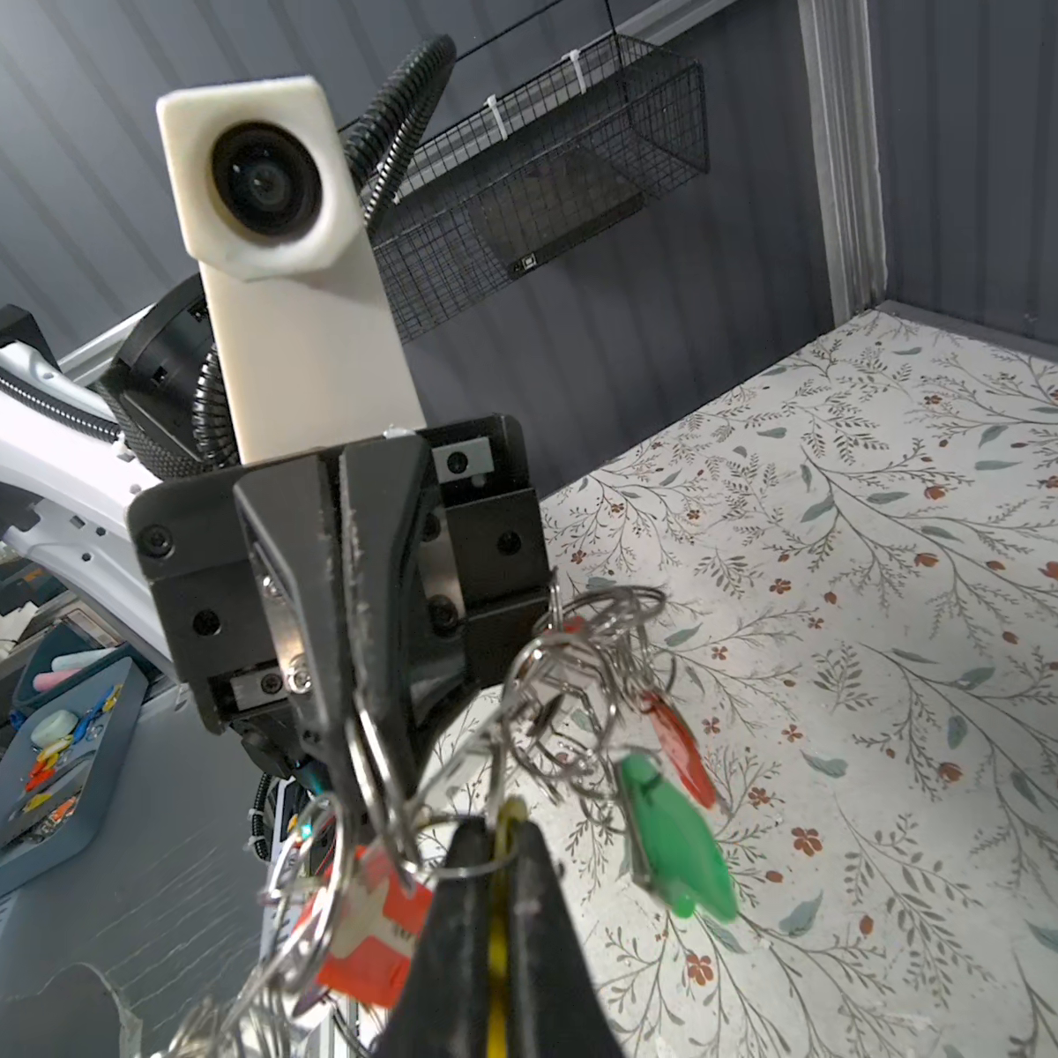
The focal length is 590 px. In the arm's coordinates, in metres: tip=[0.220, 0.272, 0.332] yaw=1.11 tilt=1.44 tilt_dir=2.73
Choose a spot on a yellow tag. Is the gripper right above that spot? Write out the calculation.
Yellow tag: at (498, 915)
Where the gripper would land: (493, 854)
Error right in the image ≈ 0.006 m
Error up in the image ≈ -0.014 m
Image right, in the arm's axes = (cos(yaw), sin(yaw)) = (cos(1.11), sin(1.11)) = (0.445, 0.896)
Image up, in the arm's axes = (-sin(yaw), cos(yaw)) = (-0.896, 0.445)
Move = error right × image right + error up × image up = 0.006 × (0.445, 0.896) + (-0.014) × (-0.896, 0.445) = (0.015, -0.001) m
Goal = tip + move = (0.220, 0.272) + (0.015, -0.001) = (0.235, 0.271) m
Length of the move = √(0.015² + (-0.001)²) = 0.015 m
Lined up (within 0.02 m)? 0.015 < 0.02, so yes
